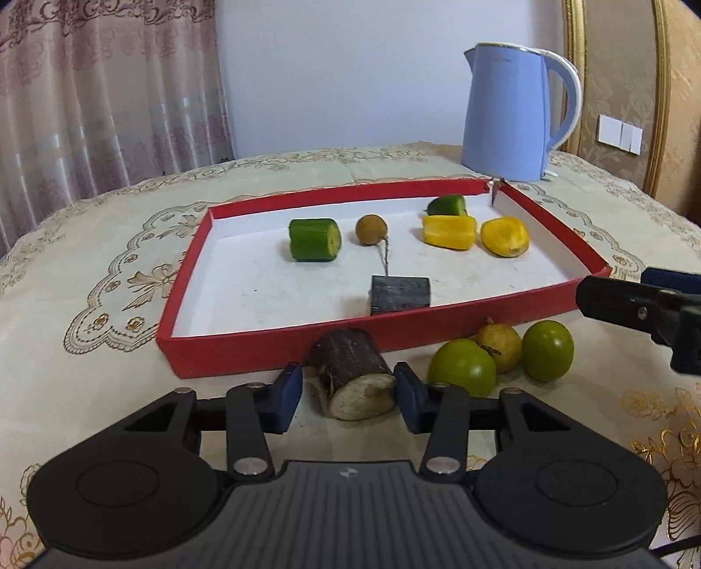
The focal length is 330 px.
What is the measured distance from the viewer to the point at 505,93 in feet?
1.291

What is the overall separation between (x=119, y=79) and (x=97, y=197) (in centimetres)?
47.1

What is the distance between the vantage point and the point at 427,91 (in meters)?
0.977

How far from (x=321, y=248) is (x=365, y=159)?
35.1 cm

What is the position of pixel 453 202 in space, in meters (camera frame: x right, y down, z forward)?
(0.100, -0.083, 0.291)

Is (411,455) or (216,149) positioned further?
(216,149)

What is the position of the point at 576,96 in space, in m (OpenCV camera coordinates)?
(0.357, -0.302, 0.349)

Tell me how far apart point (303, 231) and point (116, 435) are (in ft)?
0.670

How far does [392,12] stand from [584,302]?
1.178m

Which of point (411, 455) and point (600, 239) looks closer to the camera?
point (411, 455)

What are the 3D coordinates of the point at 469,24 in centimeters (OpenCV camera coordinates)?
(39.8, -87.4, 75.5)

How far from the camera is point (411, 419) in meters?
0.101

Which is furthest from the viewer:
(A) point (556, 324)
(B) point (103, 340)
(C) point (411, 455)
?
(B) point (103, 340)

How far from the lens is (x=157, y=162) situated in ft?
3.006

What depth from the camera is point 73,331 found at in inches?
8.07

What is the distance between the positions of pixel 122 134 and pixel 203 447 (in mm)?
1009

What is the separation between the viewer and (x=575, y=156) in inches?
27.10

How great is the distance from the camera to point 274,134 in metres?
1.174

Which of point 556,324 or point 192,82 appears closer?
point 556,324

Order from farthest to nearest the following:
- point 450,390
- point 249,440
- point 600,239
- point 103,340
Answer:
point 600,239, point 103,340, point 450,390, point 249,440

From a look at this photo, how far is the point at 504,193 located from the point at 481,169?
0.180 m

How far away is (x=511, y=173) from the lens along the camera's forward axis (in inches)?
17.92

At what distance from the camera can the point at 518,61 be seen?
353 mm
